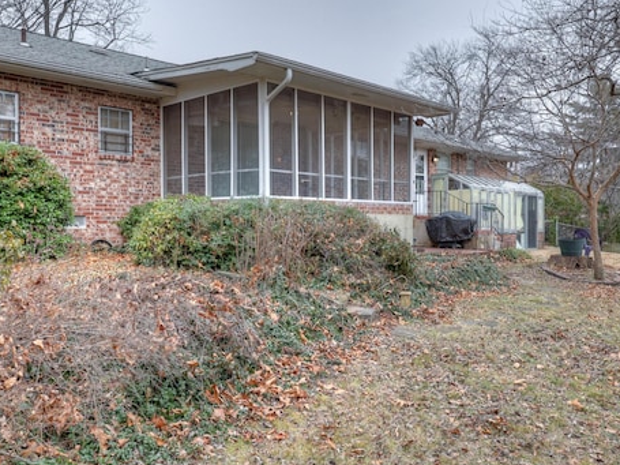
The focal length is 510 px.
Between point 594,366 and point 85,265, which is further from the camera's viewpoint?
point 85,265

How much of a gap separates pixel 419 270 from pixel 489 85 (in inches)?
726

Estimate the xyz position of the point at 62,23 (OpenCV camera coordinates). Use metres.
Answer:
(-9.57, -8.04, 18.88)

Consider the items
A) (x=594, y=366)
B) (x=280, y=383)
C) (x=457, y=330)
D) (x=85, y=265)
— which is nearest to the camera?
(x=280, y=383)

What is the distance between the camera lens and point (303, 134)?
10513mm

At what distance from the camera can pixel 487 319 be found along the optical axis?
671 cm

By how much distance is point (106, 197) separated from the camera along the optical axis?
10.1 m

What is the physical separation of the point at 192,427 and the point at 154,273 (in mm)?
2770

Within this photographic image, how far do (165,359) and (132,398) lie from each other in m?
0.35

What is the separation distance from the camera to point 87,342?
11.2 feet

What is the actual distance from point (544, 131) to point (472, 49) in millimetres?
16303

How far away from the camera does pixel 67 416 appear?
2925 millimetres

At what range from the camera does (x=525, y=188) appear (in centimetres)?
1827

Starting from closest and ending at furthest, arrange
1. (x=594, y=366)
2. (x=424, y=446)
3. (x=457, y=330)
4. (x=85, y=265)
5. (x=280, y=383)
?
(x=424, y=446) < (x=280, y=383) < (x=594, y=366) < (x=457, y=330) < (x=85, y=265)

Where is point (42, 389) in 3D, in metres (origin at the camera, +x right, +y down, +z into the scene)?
(-1.63, 0.95, 3.02)

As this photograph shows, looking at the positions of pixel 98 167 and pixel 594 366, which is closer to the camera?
pixel 594 366

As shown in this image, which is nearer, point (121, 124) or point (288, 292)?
point (288, 292)

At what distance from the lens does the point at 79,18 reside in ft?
63.1

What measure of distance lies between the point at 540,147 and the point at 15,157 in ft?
32.7

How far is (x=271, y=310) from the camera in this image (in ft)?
17.2

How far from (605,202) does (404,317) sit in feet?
51.7

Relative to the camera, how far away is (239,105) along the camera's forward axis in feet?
32.6

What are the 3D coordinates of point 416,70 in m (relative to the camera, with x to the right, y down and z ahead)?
(6.04, -9.29, 29.22)
